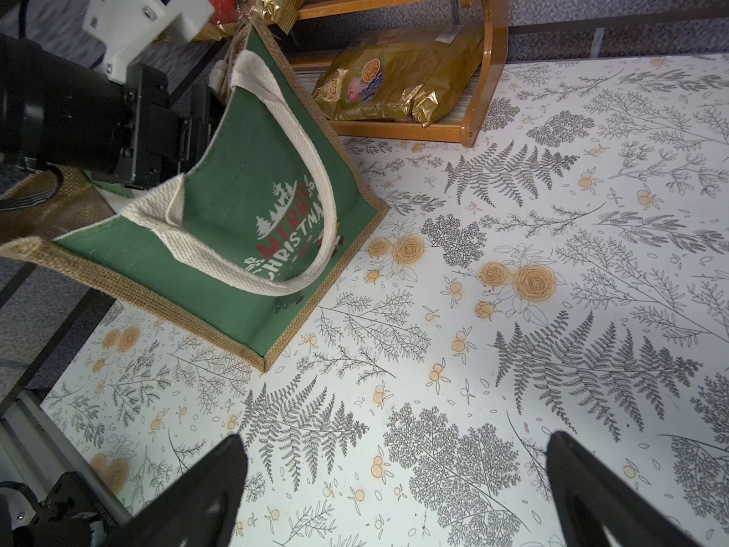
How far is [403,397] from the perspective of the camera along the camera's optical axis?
0.302 m

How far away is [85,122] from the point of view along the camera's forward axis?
199 millimetres

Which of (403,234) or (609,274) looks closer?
(609,274)

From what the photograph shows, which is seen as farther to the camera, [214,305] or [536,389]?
[214,305]

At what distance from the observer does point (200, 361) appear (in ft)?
1.389

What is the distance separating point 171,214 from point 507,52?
0.501 m

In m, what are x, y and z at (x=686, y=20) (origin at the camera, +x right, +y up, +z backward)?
(0.404, 0.296, -0.347)

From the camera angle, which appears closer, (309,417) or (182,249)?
(182,249)

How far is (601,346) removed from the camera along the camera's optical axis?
25.2 centimetres

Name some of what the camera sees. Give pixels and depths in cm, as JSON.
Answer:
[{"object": "table cover", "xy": [567, 190], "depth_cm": 32.7}, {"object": "crinkly shiny gold foil bag", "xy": [401, 80], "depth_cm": 42.9}, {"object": "pouch", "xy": [216, 226], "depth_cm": 24.0}, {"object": "glossy varnished wood shelf", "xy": [485, 85], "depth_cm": 39.5}]

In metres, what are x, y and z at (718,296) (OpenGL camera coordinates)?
(0.303, -0.018, -0.233)

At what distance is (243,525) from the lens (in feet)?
1.016

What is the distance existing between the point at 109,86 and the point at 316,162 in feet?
0.445

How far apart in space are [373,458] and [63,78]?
1.092 feet

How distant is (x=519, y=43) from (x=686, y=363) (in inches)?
18.18

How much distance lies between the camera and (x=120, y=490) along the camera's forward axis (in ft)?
1.257

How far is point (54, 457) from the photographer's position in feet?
1.466

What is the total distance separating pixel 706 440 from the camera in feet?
0.661
